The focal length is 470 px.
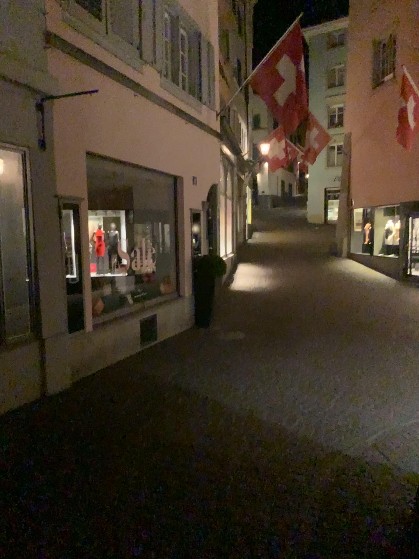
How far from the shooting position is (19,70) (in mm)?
4328

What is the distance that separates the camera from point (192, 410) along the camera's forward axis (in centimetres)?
454

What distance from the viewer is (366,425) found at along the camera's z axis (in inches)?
177

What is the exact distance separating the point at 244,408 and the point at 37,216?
2830 mm

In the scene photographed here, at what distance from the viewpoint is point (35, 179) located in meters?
4.60

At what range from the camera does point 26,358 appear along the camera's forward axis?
4492 mm

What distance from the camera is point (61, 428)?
392cm

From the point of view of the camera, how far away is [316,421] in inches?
178

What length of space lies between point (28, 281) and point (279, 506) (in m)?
3.07

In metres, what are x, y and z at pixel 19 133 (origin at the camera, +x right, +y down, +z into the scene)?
(-1.78, -1.32, 4.40)

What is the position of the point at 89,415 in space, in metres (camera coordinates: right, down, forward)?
(-1.08, 1.28, 4.23)

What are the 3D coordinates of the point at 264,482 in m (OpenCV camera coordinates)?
(0.39, 1.47, 3.27)

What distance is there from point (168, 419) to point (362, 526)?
1.99 metres

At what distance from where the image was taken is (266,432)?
420cm

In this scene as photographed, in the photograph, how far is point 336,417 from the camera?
4637mm
